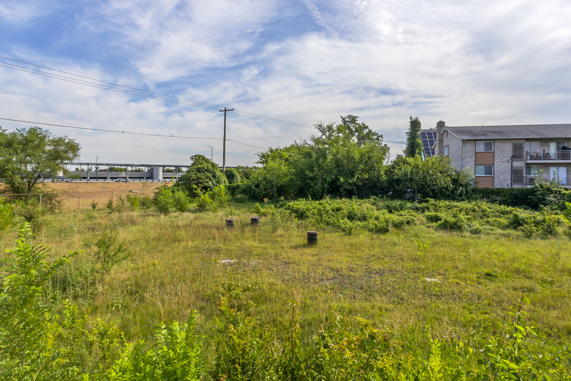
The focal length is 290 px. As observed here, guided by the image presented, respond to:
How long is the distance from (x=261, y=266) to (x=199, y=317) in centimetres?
307

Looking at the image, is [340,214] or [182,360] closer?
[182,360]

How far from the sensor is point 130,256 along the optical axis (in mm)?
7875

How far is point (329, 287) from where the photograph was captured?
19.0 feet

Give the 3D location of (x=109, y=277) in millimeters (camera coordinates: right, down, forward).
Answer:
(-3644, 1803, 5910)

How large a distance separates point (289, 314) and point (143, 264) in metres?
4.53

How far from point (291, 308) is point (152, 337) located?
6.72ft

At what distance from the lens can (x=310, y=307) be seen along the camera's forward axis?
4.74 meters

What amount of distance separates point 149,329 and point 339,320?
3127 millimetres

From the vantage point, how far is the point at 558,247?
8602 millimetres

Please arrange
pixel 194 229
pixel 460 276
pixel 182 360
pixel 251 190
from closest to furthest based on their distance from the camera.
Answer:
pixel 182 360
pixel 460 276
pixel 194 229
pixel 251 190

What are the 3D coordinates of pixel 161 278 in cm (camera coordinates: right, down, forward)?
(-268, 190, 616)

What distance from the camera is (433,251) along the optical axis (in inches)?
337

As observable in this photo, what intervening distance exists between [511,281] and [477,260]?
1.50 m

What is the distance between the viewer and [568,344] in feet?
11.7

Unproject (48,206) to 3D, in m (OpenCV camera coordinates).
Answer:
(-14.07, 0.96, 16.95)

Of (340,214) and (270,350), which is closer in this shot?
(270,350)

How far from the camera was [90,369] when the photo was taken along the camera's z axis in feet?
8.32

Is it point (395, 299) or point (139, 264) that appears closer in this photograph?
point (395, 299)

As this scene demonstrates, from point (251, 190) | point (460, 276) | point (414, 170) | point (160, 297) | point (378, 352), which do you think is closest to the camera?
point (378, 352)

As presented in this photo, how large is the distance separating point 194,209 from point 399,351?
18.6 meters

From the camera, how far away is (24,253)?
1.97 meters

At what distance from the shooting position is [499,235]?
1087 cm
